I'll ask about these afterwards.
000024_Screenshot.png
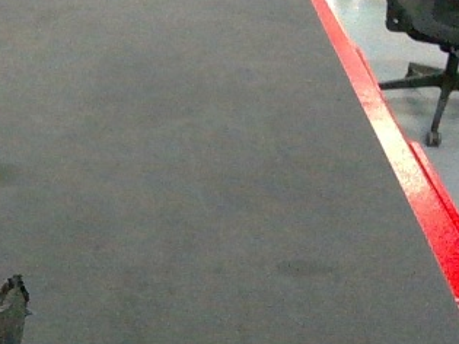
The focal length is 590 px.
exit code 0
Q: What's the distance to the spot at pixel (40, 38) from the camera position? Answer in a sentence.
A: The distance from the camera to the spot at pixel (40, 38) comes out to 84.3 centimeters.
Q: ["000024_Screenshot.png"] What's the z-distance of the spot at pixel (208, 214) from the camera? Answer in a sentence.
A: The range from the camera to the spot at pixel (208, 214) is 48.5 centimeters.
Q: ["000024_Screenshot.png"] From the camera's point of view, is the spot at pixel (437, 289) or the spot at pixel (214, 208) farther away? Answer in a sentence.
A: Of the pair the spot at pixel (214, 208) and the spot at pixel (437, 289), the one farther out is the spot at pixel (214, 208).
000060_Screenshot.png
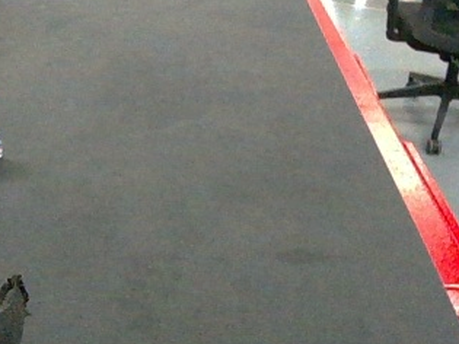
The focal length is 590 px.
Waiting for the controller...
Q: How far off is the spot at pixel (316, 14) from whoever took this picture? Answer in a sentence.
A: The distance between the lens and the spot at pixel (316, 14) is 103.2 centimeters.
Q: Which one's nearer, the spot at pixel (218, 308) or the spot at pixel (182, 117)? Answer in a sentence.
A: Measured from the camera, the closer of the spot at pixel (218, 308) and the spot at pixel (182, 117) is the spot at pixel (218, 308).
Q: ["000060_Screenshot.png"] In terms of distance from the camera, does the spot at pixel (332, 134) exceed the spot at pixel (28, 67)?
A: no
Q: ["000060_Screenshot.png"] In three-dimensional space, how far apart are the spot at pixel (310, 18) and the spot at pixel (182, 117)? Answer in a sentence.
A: The Euclidean distance from the spot at pixel (310, 18) to the spot at pixel (182, 117) measures 44.5 centimeters.
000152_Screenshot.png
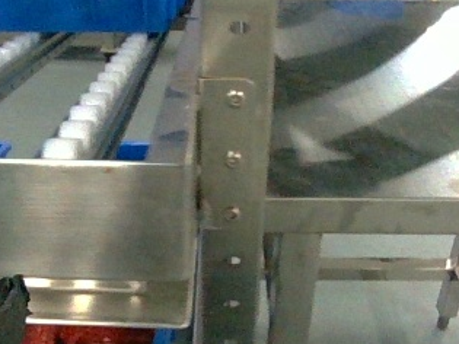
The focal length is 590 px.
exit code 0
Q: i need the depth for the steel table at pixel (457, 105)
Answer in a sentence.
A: Seen from the camera, the steel table at pixel (457, 105) lies at a depth of 67.1 centimeters.
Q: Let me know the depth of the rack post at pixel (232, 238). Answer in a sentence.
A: The depth of the rack post at pixel (232, 238) is 46.8 centimeters.
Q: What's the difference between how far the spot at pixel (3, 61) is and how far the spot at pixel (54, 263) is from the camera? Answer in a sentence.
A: Relative to the spot at pixel (54, 263), the spot at pixel (3, 61) is further back by 32.1 centimeters.
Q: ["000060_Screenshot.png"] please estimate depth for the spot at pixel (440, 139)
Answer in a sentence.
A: The spot at pixel (440, 139) sits 233.8 centimeters from the camera.
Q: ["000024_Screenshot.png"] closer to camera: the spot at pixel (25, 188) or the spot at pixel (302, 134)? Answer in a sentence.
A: Of the spot at pixel (25, 188) and the spot at pixel (302, 134), the one in front from the camera's view is the spot at pixel (25, 188).
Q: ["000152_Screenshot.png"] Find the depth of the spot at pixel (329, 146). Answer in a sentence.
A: The estimated depth of the spot at pixel (329, 146) from the camera is 58.1 centimeters.
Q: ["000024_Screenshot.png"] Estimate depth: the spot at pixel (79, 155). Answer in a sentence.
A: Measured from the camera, the spot at pixel (79, 155) is 56.0 centimeters away.
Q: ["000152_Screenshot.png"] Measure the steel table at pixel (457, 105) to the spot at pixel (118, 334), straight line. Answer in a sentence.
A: Taking depth into account, the steel table at pixel (457, 105) and the spot at pixel (118, 334) are 56.8 centimeters apart.
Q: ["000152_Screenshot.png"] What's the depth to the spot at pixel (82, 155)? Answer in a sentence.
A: Along the camera's viewing axis, the spot at pixel (82, 155) is 39.3 centimeters out.
